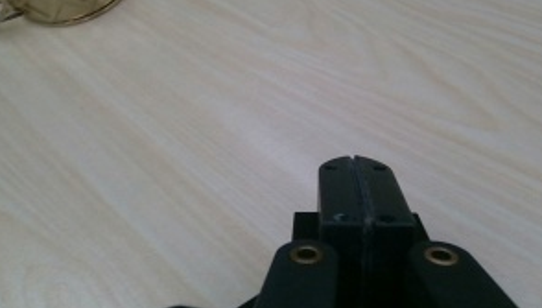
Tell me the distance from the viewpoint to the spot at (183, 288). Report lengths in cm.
14.8

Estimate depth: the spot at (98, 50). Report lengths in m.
0.233

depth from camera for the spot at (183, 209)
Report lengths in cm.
16.7

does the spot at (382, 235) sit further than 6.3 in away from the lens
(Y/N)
N.

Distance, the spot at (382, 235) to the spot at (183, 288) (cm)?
9.8

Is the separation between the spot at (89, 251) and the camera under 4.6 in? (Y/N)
N.

